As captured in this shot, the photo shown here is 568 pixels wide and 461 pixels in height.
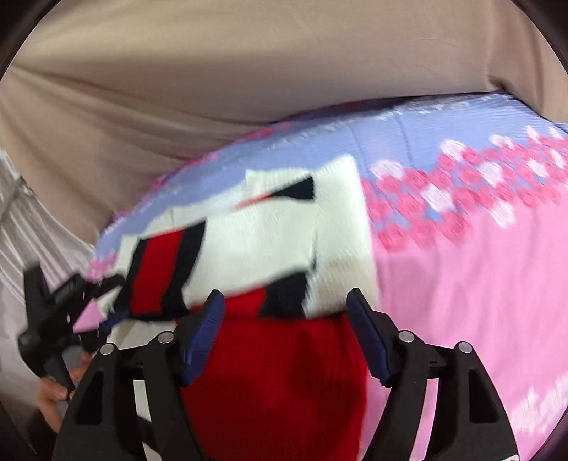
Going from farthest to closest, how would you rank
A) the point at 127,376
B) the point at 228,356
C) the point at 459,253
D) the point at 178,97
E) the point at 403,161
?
the point at 178,97 → the point at 403,161 → the point at 228,356 → the point at 459,253 → the point at 127,376

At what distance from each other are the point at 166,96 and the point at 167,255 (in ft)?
1.015

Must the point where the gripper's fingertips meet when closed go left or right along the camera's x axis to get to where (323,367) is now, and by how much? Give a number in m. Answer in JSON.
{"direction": "right", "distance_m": 0.028}

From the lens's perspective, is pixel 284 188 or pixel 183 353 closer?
pixel 183 353

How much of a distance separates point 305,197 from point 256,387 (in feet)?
0.673

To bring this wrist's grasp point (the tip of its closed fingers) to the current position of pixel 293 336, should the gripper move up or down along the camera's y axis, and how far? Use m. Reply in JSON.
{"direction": "down", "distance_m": 0.045}

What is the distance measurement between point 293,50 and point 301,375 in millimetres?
385

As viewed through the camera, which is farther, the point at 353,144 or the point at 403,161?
the point at 353,144

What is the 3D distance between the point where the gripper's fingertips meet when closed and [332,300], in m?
0.061

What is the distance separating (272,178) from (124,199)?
0.634m

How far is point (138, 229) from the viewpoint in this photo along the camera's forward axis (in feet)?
1.470

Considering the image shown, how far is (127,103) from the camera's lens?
0.310 metres

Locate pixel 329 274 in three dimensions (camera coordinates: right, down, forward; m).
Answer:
(0.039, 0.032, 0.189)

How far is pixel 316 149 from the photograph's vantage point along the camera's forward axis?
11.52 inches

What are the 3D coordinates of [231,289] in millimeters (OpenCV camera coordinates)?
(-58, 54, 227)

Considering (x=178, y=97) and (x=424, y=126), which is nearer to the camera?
(x=424, y=126)

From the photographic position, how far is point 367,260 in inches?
7.16

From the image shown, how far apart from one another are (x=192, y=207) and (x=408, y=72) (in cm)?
42.7

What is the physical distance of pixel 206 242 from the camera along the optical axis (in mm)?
285

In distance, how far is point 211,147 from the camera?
1.599ft

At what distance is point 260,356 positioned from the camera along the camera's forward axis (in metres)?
0.170

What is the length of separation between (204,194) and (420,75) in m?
0.422

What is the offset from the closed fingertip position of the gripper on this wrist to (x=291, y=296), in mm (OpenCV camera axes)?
(5, 15, 63)

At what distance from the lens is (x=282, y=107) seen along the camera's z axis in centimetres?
36.3

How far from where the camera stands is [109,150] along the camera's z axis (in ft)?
1.417

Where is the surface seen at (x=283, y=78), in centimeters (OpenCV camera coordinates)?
(-0.3, -25.9, 28.5)

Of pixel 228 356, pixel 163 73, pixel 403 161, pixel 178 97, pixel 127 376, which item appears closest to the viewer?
pixel 127 376
